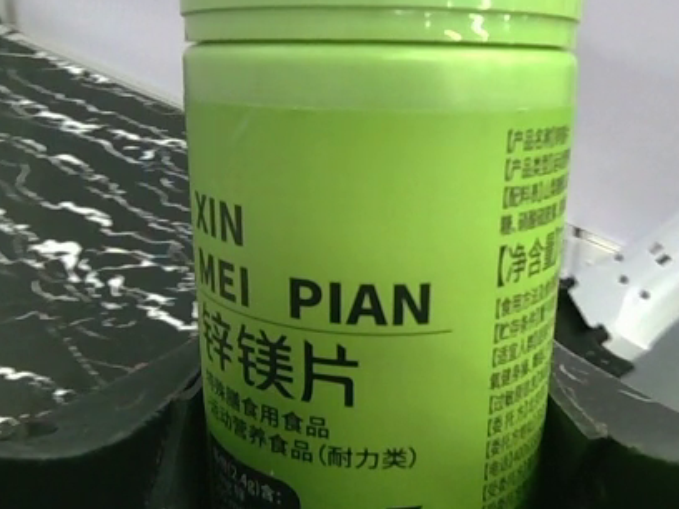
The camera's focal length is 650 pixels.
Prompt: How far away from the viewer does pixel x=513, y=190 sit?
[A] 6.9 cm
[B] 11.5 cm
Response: A

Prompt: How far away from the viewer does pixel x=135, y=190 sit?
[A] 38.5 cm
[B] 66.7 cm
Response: B

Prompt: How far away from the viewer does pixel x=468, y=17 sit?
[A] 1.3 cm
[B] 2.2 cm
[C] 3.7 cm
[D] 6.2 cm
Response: D

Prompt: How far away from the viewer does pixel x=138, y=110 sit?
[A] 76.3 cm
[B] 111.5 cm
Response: A

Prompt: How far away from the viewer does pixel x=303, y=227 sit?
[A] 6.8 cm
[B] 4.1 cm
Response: A

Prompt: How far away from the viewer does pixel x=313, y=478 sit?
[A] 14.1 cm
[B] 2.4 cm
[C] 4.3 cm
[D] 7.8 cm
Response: D

